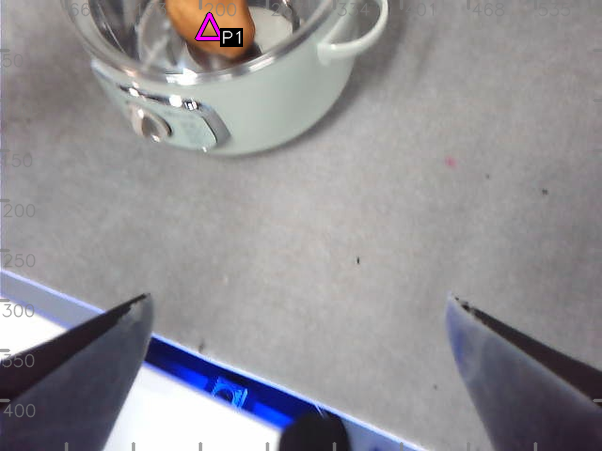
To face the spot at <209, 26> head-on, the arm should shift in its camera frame up.
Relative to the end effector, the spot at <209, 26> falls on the left.
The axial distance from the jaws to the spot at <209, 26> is 28.3 centimetres.
